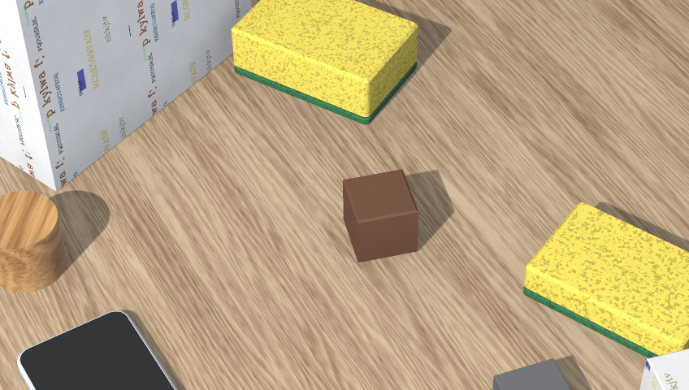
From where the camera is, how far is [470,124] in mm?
1025

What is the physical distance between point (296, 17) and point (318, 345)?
0.260 meters

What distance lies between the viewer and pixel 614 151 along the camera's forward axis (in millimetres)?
1006

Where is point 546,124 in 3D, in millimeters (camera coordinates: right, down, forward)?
(137, -48, 1025)

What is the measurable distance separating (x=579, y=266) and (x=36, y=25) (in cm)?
35.4

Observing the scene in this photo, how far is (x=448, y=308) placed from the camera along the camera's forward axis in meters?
0.913

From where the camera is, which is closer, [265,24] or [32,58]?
[32,58]

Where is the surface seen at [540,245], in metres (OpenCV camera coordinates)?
(0.123, 0.032, 0.948)

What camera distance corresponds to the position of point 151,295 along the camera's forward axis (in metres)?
0.923

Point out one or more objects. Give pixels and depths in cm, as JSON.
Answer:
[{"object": "block", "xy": [380, 215], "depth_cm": 91.5}, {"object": "sponge", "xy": [614, 281], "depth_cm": 89.2}]

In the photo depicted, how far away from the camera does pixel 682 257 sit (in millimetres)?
904

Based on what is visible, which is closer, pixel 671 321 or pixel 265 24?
pixel 671 321

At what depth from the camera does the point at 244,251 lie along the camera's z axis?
3.108 feet

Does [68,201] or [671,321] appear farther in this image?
[68,201]

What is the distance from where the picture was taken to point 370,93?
39.69 inches

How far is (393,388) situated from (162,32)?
0.294 meters

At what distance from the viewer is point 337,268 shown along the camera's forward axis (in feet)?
3.072

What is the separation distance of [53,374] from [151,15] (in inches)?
9.84
